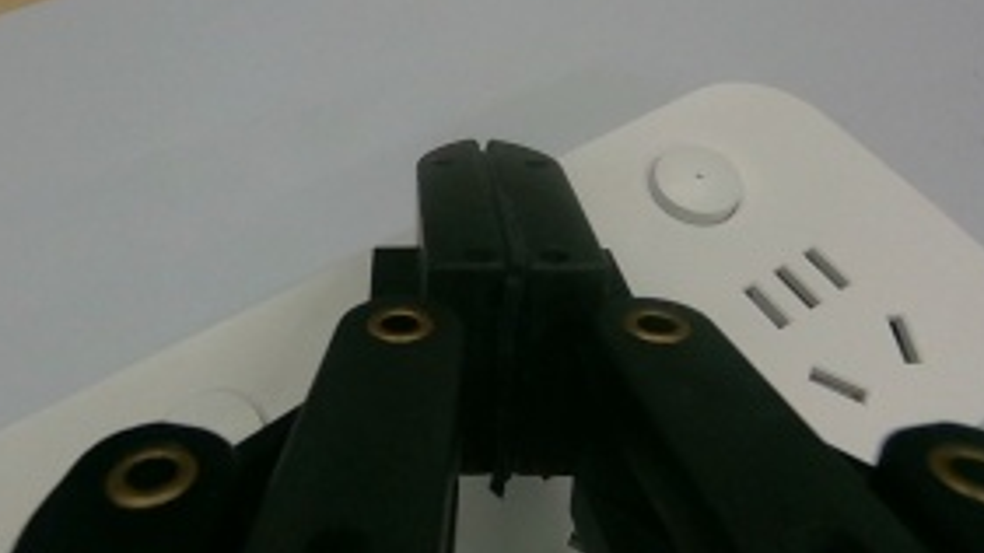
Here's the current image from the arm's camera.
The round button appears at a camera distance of 12.4 cm.
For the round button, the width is 1.5 cm.
